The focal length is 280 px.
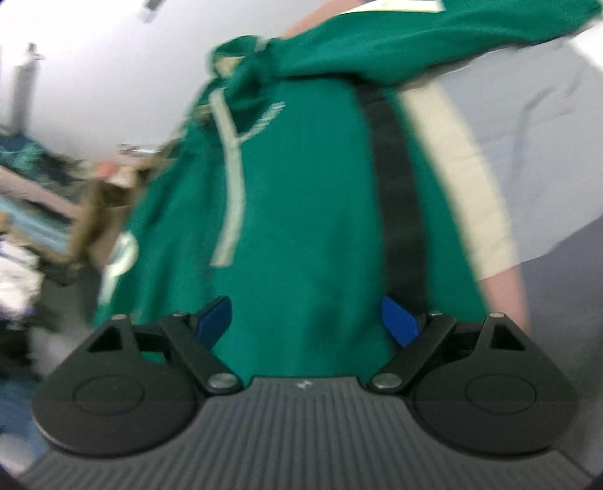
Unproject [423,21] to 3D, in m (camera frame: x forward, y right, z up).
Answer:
(0.207, 0.121, 0.218)

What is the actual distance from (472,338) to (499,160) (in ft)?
0.466

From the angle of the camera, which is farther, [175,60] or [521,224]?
[175,60]

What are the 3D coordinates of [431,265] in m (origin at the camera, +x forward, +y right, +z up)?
(0.157, 0.076, -0.020)

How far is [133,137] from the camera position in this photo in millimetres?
1704

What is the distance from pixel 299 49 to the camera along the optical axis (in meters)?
0.316

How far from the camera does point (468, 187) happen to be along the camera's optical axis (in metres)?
0.168

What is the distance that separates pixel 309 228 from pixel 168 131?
75.80 inches

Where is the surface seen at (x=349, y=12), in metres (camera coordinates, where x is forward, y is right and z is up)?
(0.262, 0.054, 0.270)

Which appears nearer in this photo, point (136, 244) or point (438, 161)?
point (438, 161)

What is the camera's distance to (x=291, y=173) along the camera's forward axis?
0.279 metres

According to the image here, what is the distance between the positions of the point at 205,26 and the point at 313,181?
1.520m

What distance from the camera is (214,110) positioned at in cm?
45.1

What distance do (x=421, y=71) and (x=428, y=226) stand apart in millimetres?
162

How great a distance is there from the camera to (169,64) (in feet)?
4.302

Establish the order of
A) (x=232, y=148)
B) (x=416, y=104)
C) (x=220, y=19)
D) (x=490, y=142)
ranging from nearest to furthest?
(x=490, y=142) → (x=416, y=104) → (x=232, y=148) → (x=220, y=19)

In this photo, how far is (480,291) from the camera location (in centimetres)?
13.5

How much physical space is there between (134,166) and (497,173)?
2203 mm

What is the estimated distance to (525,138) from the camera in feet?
0.477

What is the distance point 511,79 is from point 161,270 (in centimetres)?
51.9

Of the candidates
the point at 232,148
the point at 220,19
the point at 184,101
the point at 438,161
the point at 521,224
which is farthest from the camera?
the point at 184,101

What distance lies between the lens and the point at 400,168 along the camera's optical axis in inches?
7.72
